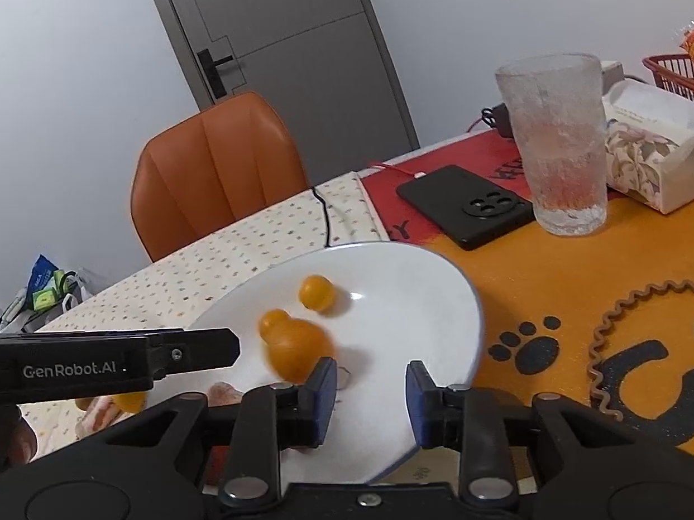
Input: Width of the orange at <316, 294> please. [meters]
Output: About 0.025 meters across.
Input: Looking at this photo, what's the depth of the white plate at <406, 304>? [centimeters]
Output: The camera is 25.6 centimeters from the white plate at <406, 304>.
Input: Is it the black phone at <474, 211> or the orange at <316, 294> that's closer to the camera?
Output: The orange, I think.
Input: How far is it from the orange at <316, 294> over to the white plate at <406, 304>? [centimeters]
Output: roughly 6.7 centimeters
